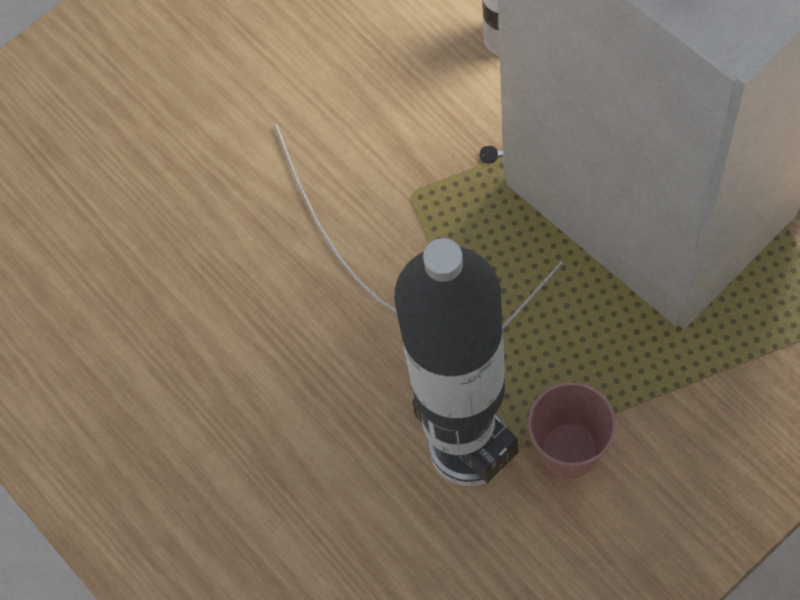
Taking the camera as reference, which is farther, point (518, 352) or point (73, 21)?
point (73, 21)

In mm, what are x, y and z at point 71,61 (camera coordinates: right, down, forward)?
(-397, -289, 1923)

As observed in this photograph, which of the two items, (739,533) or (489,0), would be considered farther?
(489,0)

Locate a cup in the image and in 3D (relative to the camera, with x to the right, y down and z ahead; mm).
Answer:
(571,428), at (183, 137, 1694)

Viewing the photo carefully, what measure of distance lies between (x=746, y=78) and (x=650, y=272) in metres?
0.454

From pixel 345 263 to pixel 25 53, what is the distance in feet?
1.617

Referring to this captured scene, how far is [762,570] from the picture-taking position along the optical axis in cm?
243.0

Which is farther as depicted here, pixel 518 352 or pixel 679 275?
pixel 518 352

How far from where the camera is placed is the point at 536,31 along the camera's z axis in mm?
1453

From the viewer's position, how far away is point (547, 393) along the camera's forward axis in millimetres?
1619

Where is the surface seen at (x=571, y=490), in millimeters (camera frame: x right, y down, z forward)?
(181, 201, 1675)

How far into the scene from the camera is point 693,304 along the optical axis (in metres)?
1.676

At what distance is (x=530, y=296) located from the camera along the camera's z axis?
1756 millimetres

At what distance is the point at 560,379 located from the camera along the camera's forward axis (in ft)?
5.643

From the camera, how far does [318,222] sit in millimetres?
1810

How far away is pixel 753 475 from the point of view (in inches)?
65.62

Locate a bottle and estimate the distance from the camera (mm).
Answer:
(452,335), 1283 mm

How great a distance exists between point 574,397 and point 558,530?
142 mm

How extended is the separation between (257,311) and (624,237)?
42.0 centimetres
